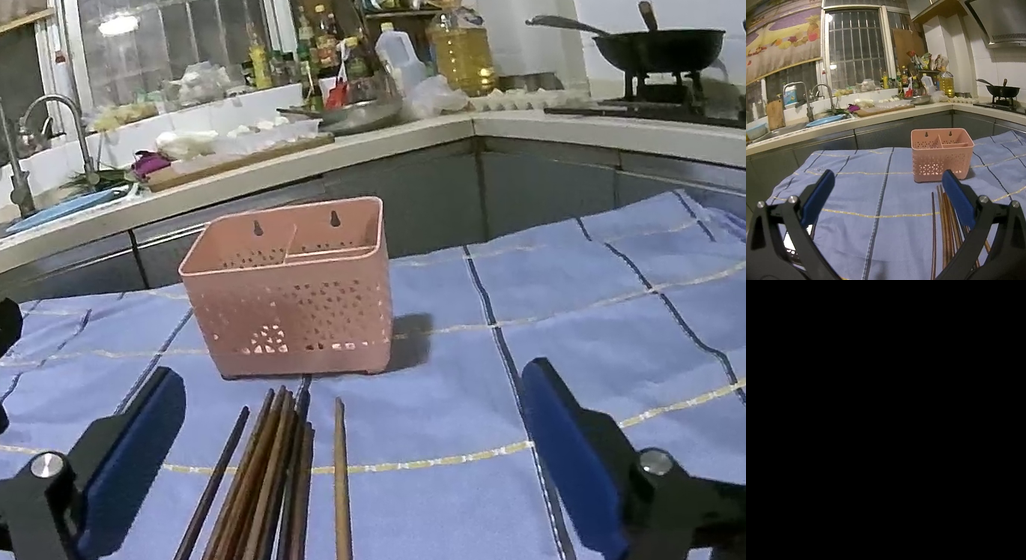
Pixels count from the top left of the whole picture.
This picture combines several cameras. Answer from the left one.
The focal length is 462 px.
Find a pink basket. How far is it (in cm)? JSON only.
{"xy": [289, 294], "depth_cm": 34.7}
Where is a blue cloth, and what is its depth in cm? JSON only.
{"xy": [609, 320], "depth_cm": 35.4}
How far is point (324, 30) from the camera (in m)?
1.39
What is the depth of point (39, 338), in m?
0.50
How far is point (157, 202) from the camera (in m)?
0.77
